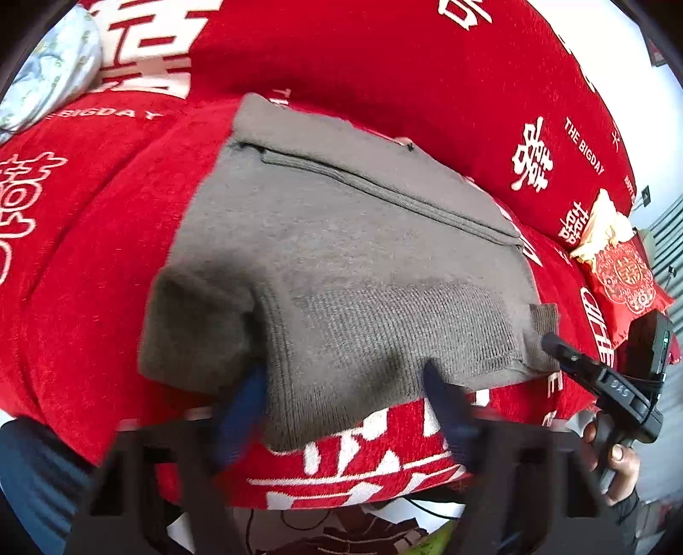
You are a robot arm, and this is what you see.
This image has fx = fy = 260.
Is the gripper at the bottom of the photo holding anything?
No, its jaws are open and don't appear to be holding anything.

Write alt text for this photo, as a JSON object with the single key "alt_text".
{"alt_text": "A grey knitted garment spread on a red cloth with white Chinese characters, seen past open gripper jaws, with a hand holding a second gripper device on the right."}

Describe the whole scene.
A grey knitted garment lies partly folded on a red cloth printed with white Chinese characters and the words "THE BIGDAY". Blurry dark gripper jaws show at the bottom, and on the right a hand holds another black gripper device. A red cushion and a patterned light-coloured fabric are visible near the edges.

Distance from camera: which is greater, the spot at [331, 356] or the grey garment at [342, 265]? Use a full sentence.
In terms of distance to the camera, between the spot at [331, 356] and the grey garment at [342, 265] the larger belongs to the grey garment at [342, 265].

